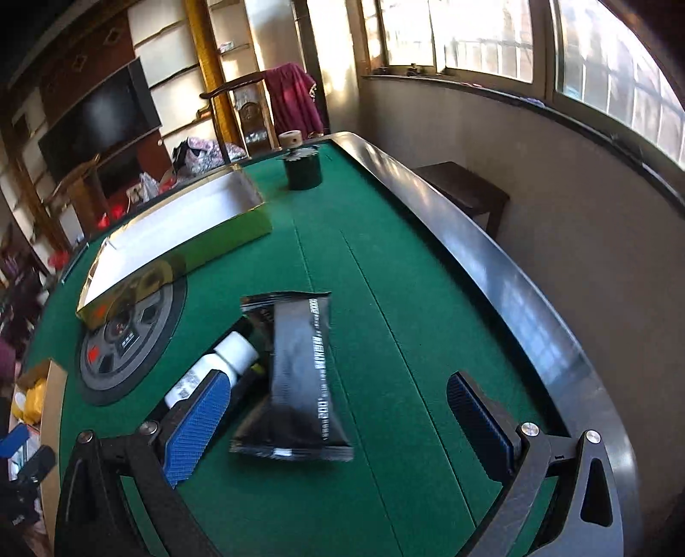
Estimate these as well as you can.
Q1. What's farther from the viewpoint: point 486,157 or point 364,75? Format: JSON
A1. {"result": "point 364,75"}

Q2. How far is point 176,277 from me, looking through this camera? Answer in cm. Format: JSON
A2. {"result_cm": 28.5}

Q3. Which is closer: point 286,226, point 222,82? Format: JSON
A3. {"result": "point 286,226"}

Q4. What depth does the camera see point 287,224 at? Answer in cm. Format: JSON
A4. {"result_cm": 32.4}

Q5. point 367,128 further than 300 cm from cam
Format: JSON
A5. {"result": false}

